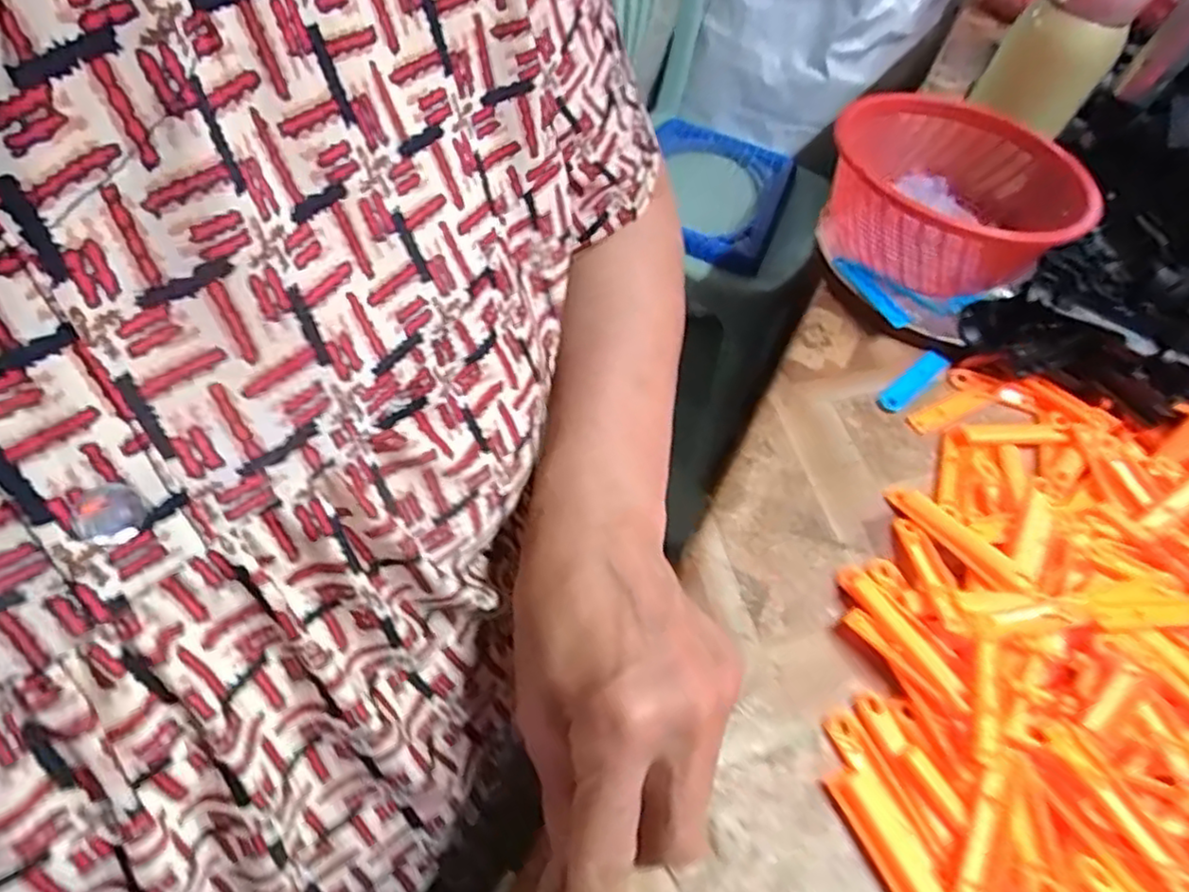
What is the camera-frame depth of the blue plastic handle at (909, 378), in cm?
45.0
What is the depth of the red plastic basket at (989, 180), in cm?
51.0
